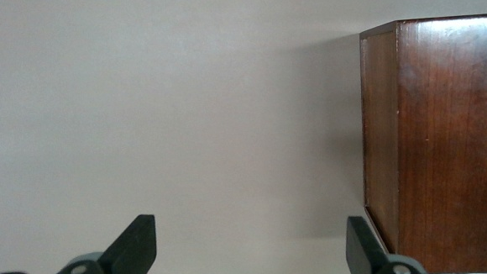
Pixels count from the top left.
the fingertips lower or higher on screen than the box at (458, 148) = Lower.
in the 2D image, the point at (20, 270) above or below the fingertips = Below.
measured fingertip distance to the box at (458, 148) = 35.2 cm.
